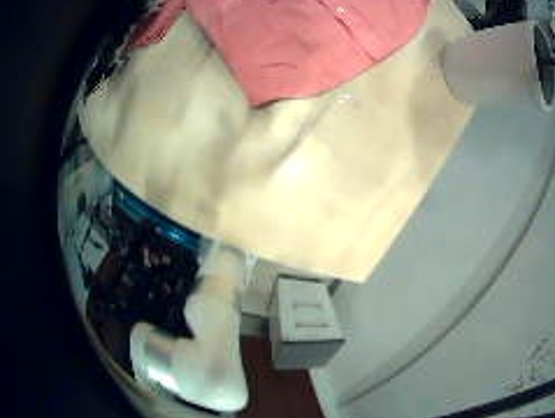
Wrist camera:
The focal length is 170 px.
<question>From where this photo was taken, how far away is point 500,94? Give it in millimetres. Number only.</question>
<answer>83</answer>
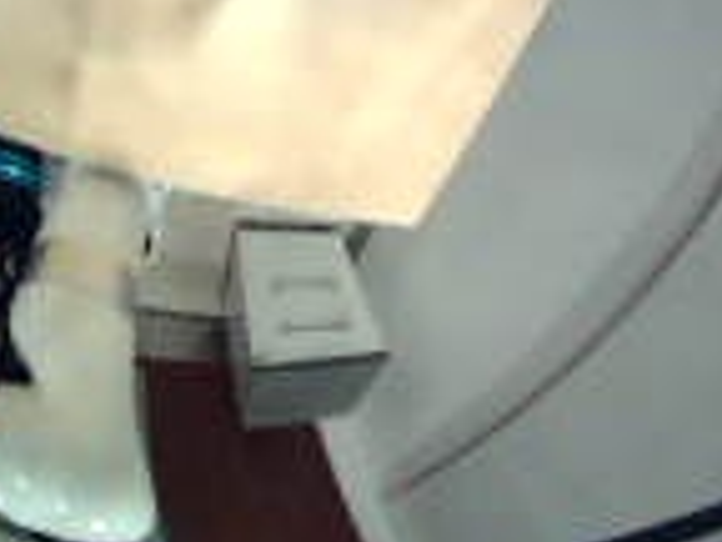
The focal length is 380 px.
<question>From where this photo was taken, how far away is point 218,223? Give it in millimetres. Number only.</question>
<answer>1304</answer>
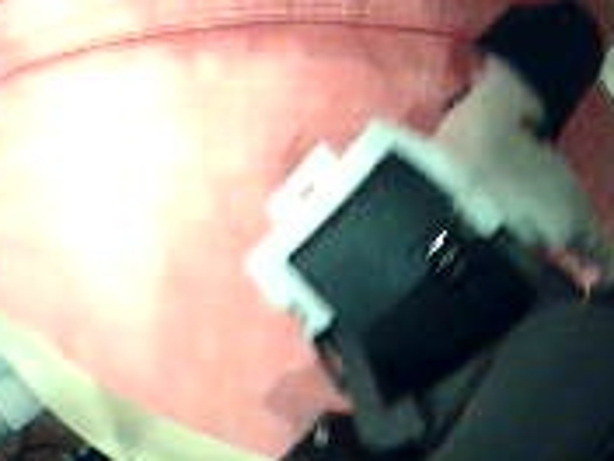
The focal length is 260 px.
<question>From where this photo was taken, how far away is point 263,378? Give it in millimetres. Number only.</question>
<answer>110</answer>
